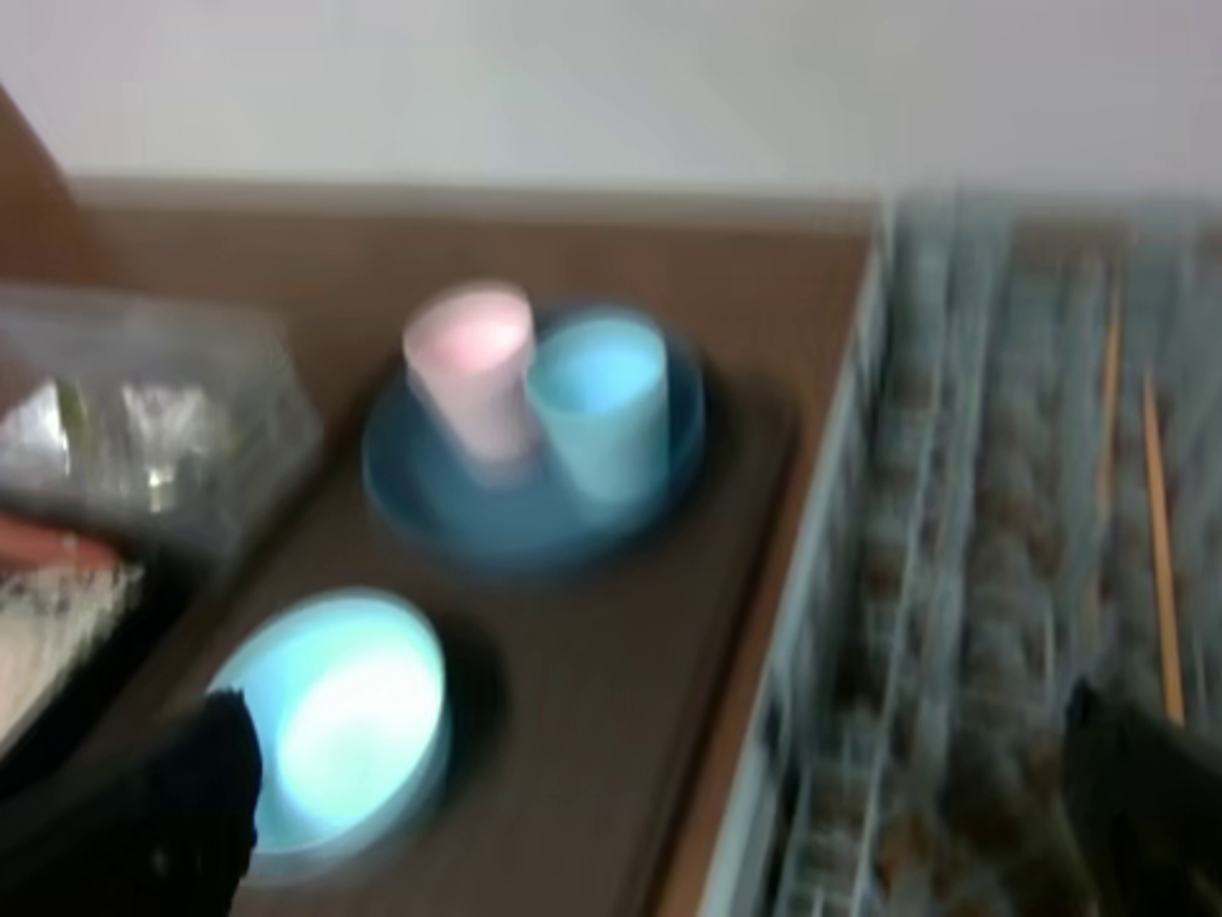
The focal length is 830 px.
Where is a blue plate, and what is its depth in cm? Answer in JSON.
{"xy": [515, 523], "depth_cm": 48.1}
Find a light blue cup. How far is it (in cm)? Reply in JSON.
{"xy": [334, 673], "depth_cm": 41.3}
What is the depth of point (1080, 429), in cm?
44.3
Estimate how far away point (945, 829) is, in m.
0.329
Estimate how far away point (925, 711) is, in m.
0.359
